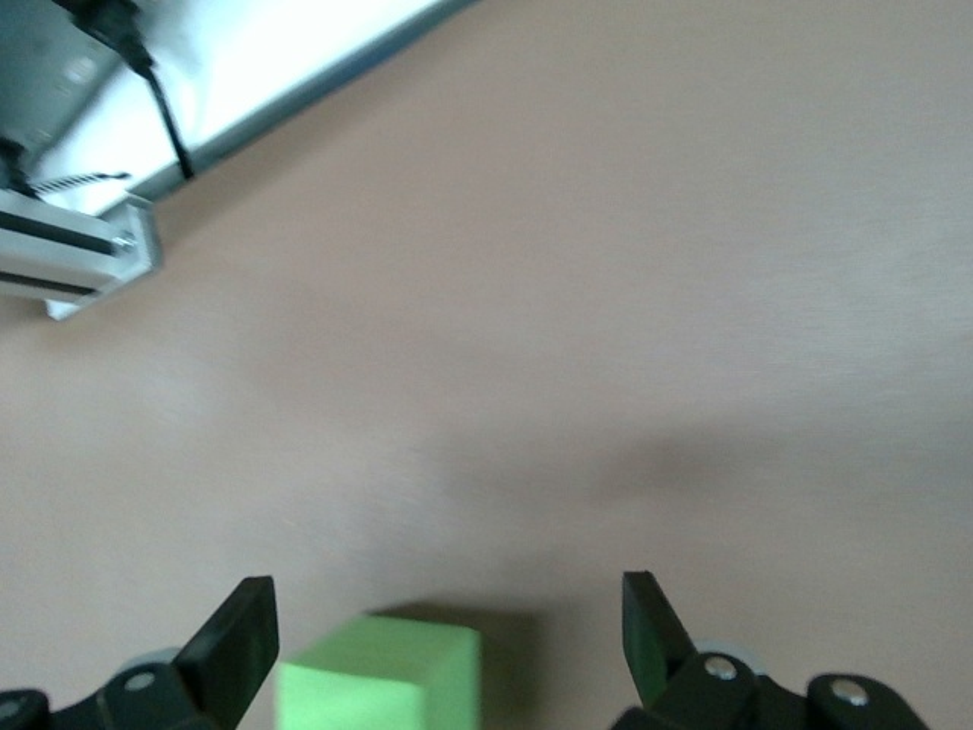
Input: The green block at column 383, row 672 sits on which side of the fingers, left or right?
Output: Left.
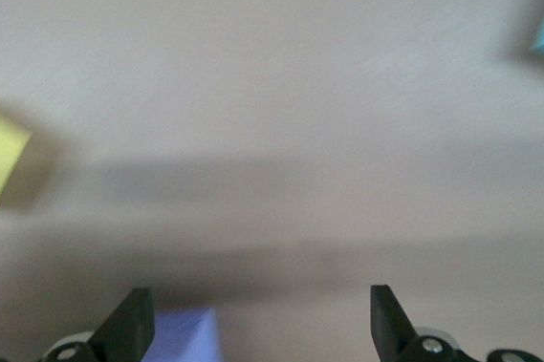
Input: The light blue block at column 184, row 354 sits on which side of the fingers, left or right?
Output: Left.
